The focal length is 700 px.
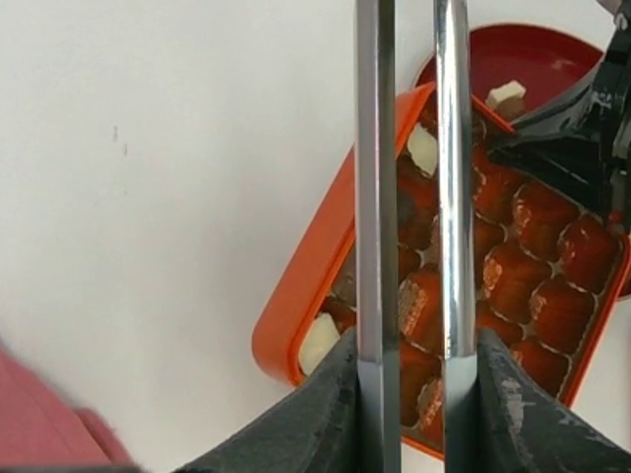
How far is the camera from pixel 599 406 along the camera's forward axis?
548mm

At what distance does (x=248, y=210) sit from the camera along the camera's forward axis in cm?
57.2

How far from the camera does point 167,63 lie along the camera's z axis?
617 mm

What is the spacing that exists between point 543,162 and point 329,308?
0.143 meters

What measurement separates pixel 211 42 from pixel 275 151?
4.70 inches

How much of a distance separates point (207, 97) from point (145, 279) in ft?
0.562

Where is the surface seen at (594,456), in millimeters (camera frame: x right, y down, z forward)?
(32, 25, 75)

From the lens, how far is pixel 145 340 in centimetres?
51.4

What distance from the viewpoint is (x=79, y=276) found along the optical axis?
0.526m

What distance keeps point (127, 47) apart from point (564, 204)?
0.396 meters

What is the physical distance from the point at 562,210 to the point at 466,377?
33.3cm

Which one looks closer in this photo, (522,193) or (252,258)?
(522,193)

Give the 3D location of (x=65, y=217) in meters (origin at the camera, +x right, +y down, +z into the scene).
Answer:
(-0.179, -0.014, 0.544)

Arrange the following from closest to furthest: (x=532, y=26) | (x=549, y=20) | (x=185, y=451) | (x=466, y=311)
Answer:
(x=466, y=311), (x=185, y=451), (x=532, y=26), (x=549, y=20)

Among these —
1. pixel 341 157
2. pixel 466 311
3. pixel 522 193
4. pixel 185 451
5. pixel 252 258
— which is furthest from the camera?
pixel 341 157

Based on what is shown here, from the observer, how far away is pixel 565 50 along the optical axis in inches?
27.45

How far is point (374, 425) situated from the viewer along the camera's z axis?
10.6cm

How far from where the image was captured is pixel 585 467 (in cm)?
7.0

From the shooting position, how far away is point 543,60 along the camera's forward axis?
27.51 inches

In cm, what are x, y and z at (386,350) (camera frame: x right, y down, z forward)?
(1.1, 1.8, 10.9)

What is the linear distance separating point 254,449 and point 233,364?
17.40 inches

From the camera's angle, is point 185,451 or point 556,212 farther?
point 185,451

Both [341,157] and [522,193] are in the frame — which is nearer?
[522,193]
